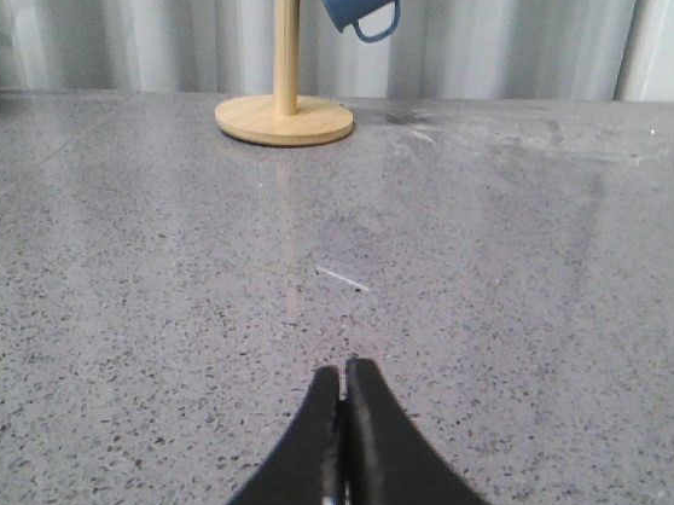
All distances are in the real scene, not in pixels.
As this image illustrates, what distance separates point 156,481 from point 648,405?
17.8 centimetres

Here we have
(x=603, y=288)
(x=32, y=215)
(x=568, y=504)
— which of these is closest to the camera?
(x=568, y=504)

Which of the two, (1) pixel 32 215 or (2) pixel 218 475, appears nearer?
(2) pixel 218 475

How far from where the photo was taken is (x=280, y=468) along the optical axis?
79 mm

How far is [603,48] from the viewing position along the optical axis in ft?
2.119

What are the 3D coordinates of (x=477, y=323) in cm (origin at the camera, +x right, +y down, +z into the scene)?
(6.5, 3.2, 27.1)

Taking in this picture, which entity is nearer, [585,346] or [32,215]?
[585,346]

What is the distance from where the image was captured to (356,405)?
9.5 centimetres

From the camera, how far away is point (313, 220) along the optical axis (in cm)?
36.6

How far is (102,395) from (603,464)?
0.587 feet

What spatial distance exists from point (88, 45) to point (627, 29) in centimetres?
58.2

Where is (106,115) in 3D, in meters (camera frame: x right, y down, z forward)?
(-0.219, -0.130, 0.568)

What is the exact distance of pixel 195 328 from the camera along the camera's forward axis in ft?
0.861

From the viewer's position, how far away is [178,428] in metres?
0.210

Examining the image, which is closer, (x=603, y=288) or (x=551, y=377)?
(x=551, y=377)

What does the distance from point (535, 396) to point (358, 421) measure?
0.515 feet

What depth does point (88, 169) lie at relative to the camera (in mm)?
434

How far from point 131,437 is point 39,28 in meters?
0.563

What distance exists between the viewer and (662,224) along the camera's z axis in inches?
14.64

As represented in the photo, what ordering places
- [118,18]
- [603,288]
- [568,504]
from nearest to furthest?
[568,504] → [603,288] → [118,18]

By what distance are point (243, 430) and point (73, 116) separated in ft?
1.492

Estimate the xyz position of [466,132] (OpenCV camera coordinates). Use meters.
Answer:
(0.121, -0.112, 0.549)

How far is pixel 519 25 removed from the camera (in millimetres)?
638
